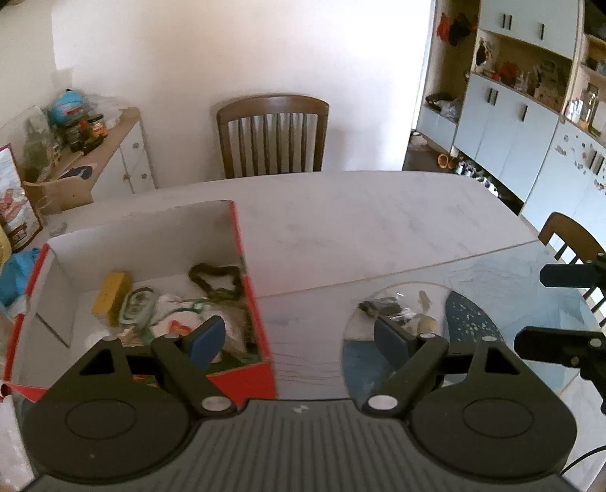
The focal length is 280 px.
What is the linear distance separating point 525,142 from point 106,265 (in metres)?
2.458

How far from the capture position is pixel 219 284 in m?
0.364

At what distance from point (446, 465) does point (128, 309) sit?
1.165 feet

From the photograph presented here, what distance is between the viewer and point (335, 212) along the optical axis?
497 millimetres

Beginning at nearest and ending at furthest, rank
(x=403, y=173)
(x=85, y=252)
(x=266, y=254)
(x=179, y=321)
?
(x=179, y=321), (x=85, y=252), (x=266, y=254), (x=403, y=173)

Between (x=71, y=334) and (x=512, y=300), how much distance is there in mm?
666

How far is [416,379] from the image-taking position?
0.066m

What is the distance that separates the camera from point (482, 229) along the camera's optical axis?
0.488 metres

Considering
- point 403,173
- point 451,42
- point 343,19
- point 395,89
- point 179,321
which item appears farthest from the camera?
point 451,42

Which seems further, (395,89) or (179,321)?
(395,89)

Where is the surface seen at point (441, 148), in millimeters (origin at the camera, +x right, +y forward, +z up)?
(1446, 2513, 1066)

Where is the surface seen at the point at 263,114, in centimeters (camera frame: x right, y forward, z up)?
(-14.3, 100.2, 53.5)

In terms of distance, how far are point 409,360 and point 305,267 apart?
32.7cm

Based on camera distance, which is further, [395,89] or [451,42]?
[451,42]

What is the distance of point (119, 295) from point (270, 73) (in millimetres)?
1014

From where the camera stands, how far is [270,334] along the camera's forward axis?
32.3 centimetres

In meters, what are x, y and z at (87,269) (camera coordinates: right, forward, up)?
(-0.300, 0.318, -0.025)

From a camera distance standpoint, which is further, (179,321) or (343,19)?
(343,19)

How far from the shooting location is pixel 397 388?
0.062m

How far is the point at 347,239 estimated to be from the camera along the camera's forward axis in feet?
1.467

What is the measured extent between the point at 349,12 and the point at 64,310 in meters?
1.292

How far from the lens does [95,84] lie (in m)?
0.750

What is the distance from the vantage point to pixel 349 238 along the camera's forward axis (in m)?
0.450
